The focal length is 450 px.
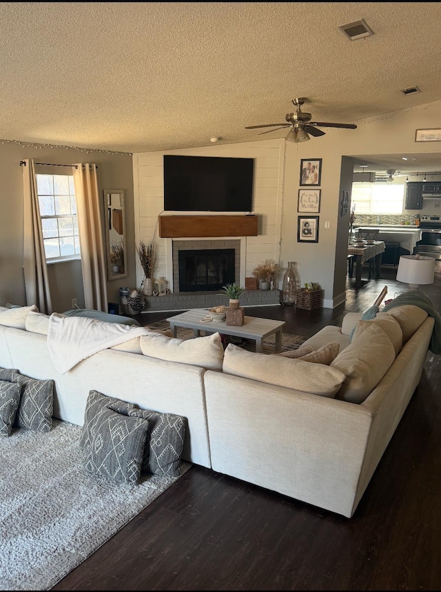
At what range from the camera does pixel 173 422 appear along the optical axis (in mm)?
2580

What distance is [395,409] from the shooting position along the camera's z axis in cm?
278

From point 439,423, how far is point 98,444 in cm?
244

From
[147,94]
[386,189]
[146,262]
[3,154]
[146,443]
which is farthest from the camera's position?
[386,189]

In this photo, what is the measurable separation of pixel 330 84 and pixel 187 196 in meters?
3.01

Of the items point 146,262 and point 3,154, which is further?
point 146,262

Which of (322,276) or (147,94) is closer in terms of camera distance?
(147,94)

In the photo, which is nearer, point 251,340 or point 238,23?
point 238,23

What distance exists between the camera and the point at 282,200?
697 cm

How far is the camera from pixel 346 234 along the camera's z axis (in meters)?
7.14

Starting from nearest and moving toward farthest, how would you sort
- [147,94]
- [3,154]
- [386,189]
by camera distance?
[147,94], [3,154], [386,189]

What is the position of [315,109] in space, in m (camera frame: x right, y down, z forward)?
(1.12, -2.19, 5.31)

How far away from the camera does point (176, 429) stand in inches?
101

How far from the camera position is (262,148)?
6.81 meters

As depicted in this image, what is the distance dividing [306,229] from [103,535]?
5499 mm

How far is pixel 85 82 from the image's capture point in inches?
133

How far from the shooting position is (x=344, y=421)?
2152 millimetres

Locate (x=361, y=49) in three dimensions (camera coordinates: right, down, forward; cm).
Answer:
(108, -189, 347)

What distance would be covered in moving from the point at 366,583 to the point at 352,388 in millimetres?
855

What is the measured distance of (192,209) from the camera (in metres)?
6.86

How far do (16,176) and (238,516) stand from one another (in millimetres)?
4434

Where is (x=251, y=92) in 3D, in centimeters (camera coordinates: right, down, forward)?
(30, -191, 426)

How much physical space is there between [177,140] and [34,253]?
2.40 m
